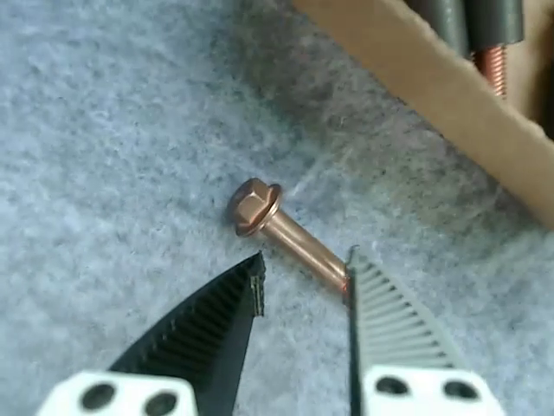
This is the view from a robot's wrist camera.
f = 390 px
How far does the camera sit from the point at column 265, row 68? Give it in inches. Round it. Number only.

5

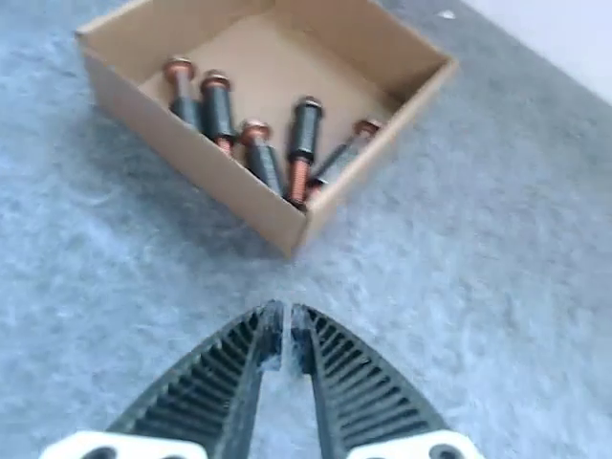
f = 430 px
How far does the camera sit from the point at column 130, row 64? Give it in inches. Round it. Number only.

10

